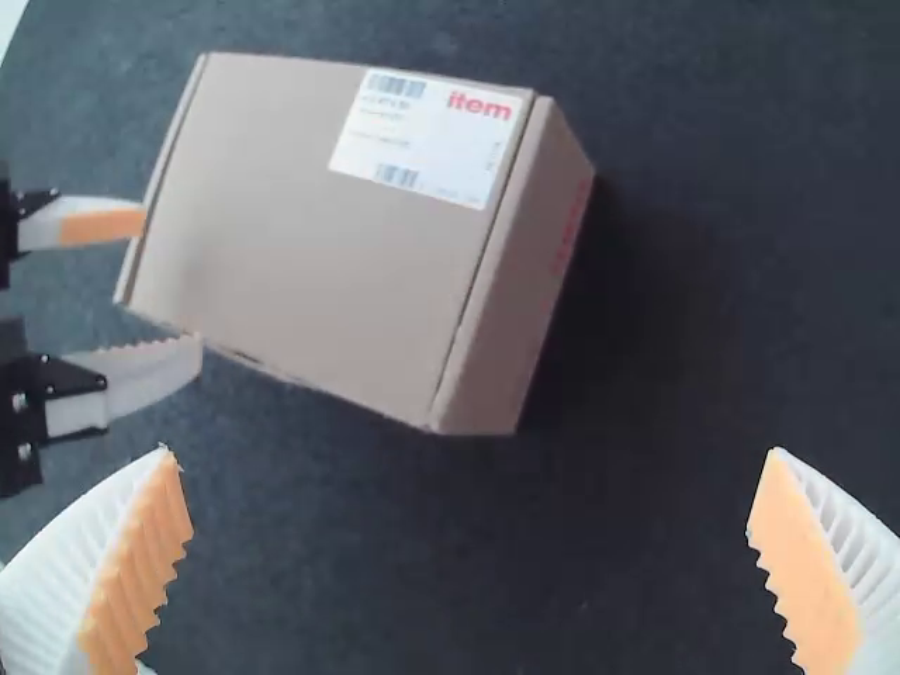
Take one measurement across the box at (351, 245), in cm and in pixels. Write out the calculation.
Physical span ≈ 12.5 cm
Edge pixels: (306, 386), (407, 73)
Apparent span = √((407 - 306)² + (386 - 73)²) = 329 px
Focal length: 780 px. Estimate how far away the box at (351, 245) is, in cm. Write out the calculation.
Depth = focal length × physical span / apparent span = 780 × 12.5 / 329 = 29.6 cm
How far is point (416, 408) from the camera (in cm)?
26.4
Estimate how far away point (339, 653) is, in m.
0.363
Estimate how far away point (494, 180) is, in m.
0.264
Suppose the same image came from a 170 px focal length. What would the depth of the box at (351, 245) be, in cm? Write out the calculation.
Depth = focal length × physical span / apparent span = 170 × 12.5 / 329 = 6.5 cm
